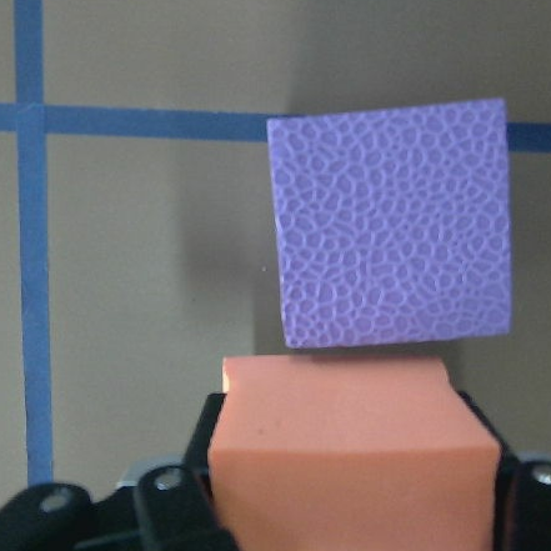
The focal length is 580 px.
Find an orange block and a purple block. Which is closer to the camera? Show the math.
Orange block: pixel (352, 465), depth ≈ 11.3 cm
Purple block: pixel (391, 199), depth ≈ 14.4 cm
Comparison: 11.3 < 14.4
Closer: orange block
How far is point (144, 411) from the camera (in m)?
0.221
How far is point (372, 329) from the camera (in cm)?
15.0
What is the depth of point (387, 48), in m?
0.198
